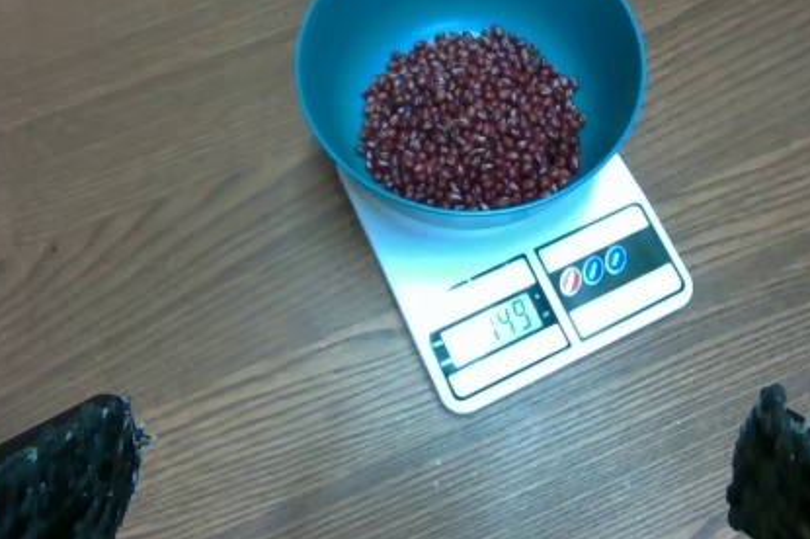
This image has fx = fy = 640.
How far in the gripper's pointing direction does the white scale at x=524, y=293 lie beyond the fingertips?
Looks like 21.8 centimeters.
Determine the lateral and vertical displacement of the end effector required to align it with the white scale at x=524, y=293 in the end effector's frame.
Shift 4.2 centimeters right and 12.0 centimeters down.
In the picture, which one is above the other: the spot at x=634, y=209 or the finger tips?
In the picture, the spot at x=634, y=209 is above the finger tips.
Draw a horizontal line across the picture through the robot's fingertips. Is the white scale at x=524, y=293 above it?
Yes.
